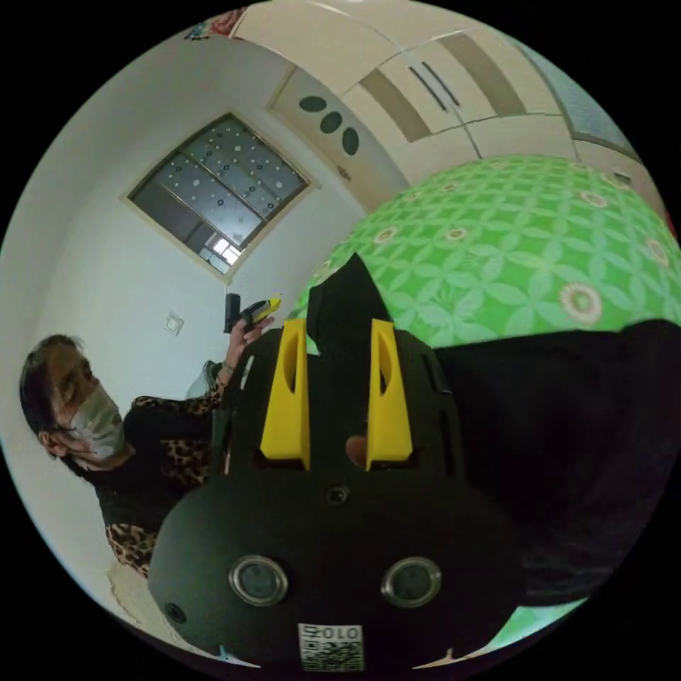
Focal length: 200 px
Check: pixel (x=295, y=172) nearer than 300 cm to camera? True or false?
true
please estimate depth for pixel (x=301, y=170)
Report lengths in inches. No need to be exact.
74 in
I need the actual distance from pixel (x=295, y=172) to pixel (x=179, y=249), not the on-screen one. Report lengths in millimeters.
1676 mm
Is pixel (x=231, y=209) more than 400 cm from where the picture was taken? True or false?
false
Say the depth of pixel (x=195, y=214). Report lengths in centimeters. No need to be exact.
156 cm
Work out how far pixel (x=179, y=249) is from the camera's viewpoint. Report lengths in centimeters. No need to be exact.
155 cm
